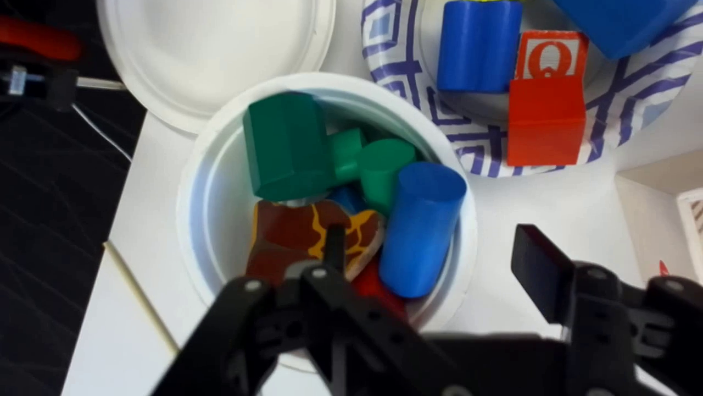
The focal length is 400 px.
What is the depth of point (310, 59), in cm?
23.3
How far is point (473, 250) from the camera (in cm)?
18.4
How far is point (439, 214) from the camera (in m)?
0.167
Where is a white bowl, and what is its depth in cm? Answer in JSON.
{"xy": [218, 199], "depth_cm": 23.0}
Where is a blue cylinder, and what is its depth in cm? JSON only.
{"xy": [430, 191], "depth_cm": 16.7}
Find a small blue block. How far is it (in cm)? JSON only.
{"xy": [345, 196], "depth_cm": 22.0}
